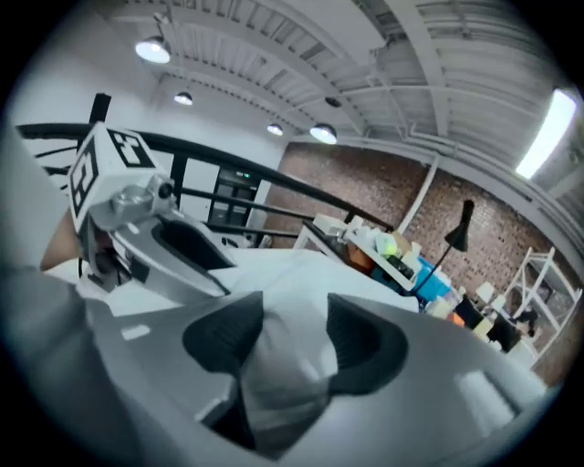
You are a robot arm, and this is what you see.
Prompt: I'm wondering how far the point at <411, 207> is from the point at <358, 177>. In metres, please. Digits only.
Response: 1.46

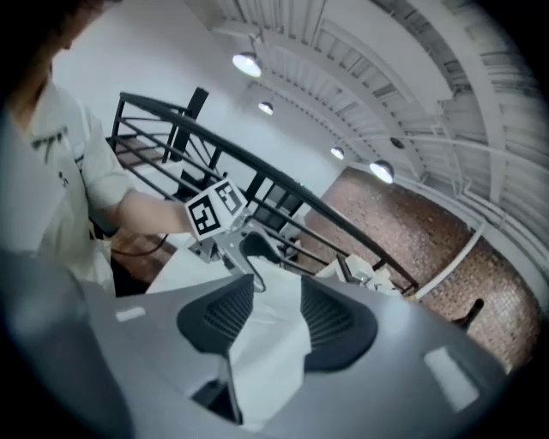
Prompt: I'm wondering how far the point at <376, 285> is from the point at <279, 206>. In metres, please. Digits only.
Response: 6.56

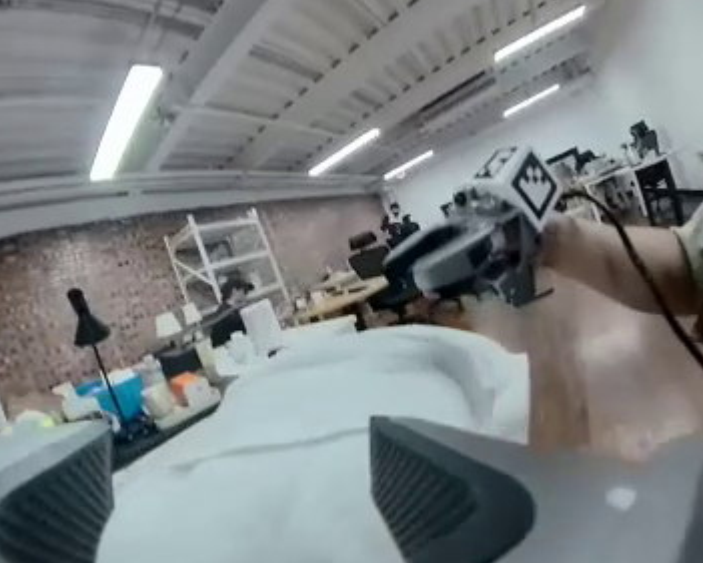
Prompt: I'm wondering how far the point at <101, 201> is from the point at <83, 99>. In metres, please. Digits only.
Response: 1.57

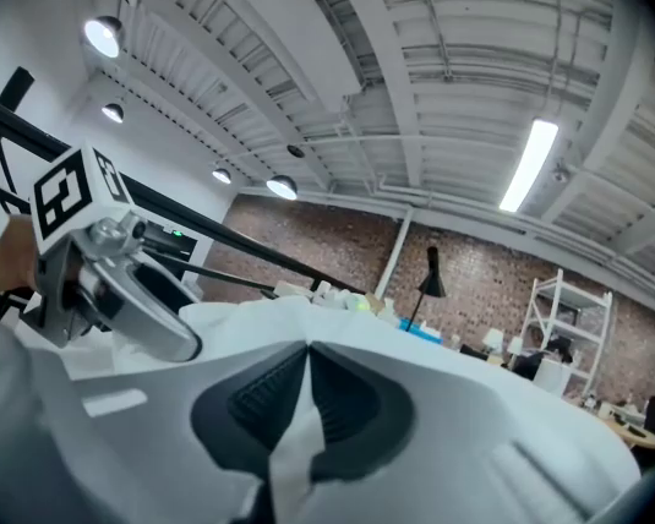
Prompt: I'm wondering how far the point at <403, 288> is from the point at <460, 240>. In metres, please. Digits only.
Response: 1.16

